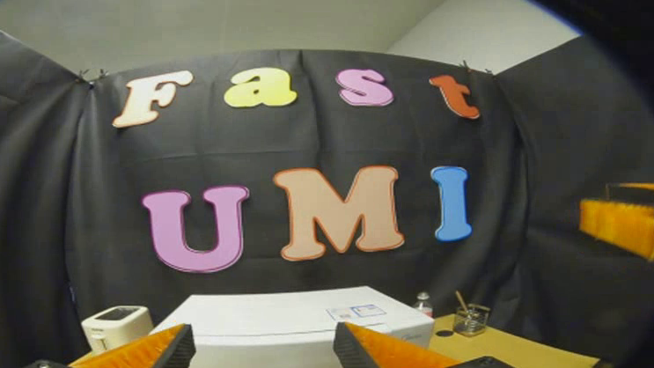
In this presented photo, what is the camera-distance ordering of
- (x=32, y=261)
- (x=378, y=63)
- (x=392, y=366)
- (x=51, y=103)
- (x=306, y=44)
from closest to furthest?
(x=392, y=366), (x=32, y=261), (x=51, y=103), (x=378, y=63), (x=306, y=44)

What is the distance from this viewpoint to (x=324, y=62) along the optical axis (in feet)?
2.826

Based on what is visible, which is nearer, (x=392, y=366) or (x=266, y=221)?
(x=392, y=366)

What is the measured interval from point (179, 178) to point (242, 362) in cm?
59.3

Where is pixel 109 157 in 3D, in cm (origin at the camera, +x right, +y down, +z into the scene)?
(-61.6, -11.5, 63.7)

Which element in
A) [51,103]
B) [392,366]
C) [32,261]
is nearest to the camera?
[392,366]

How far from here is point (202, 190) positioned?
27.37 inches

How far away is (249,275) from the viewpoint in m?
0.680

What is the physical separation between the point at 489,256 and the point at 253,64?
3.246 feet

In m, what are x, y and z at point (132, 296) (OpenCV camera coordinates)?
(-0.533, 0.350, 0.585)

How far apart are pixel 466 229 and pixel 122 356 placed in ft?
3.014

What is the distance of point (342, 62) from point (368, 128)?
0.285 m

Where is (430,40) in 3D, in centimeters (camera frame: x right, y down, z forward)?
(55.2, -80.3, 115.0)

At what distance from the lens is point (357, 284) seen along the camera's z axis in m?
0.743

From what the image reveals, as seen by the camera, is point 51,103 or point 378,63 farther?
point 378,63

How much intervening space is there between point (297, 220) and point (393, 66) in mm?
711

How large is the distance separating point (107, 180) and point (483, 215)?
1140 millimetres

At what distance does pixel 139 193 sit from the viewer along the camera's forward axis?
0.648 metres

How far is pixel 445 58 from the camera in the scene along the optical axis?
108.9 centimetres

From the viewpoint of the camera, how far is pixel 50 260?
0.482 meters

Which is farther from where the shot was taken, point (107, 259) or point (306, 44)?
point (306, 44)

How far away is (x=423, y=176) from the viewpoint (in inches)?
33.66

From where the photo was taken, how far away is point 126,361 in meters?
0.066
